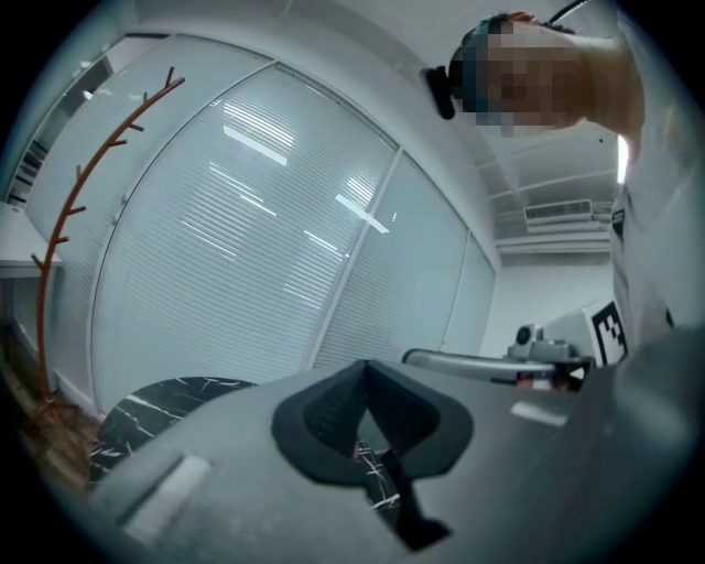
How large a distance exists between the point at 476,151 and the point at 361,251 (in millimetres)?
2330

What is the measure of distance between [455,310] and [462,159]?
1.83 m

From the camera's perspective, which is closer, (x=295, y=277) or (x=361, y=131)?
(x=295, y=277)

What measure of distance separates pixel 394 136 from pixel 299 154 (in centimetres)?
80.2

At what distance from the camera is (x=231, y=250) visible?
616mm

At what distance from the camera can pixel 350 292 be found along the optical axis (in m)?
0.90

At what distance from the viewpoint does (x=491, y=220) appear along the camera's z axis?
2.01 m

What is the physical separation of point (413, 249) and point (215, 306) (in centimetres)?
120.4

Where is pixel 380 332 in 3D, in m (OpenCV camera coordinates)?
(0.164, 0.323, 1.015)

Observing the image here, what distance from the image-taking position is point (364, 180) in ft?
3.03

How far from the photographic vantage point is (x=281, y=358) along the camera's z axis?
0.73 meters

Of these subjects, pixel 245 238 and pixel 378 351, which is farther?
pixel 378 351

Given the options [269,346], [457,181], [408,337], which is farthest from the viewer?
[457,181]

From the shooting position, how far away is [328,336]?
0.85m

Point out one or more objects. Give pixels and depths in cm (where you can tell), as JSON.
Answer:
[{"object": "blinds", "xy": [243, 231], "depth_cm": 63.6}, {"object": "red-brown coat stand", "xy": [56, 237]}]

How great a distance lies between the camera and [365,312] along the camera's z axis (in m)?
0.95

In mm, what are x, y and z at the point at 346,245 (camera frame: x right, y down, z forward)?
(-44, -195, 885)

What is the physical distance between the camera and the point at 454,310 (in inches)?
57.39
